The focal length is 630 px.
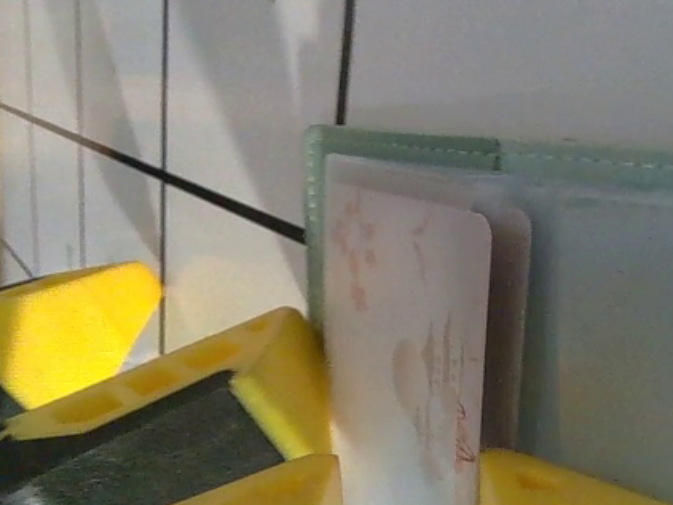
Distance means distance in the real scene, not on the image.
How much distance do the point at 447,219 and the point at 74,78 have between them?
251 mm

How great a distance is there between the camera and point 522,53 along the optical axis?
0.322 ft

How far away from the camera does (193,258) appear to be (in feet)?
0.685

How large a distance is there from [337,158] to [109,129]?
0.538ft

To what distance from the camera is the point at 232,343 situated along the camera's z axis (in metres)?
0.130

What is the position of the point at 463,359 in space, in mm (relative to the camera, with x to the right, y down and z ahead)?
(21, 17, 102)

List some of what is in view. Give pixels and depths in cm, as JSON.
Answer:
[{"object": "pale credit card", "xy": [407, 356], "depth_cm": 11.4}]

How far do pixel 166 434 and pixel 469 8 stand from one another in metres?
0.087

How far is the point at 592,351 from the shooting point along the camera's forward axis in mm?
92

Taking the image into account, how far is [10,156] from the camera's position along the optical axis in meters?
0.440

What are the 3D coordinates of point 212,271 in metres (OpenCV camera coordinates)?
(-0.038, 0.006, 0.199)

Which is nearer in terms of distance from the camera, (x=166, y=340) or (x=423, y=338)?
(x=423, y=338)

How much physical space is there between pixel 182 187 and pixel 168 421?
0.120 meters

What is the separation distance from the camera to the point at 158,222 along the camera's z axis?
0.232 metres

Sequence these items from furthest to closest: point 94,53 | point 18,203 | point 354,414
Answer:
point 18,203
point 94,53
point 354,414

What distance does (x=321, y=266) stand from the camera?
14.7 cm

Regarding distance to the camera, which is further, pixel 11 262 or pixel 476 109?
pixel 11 262

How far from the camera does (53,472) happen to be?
0.095m
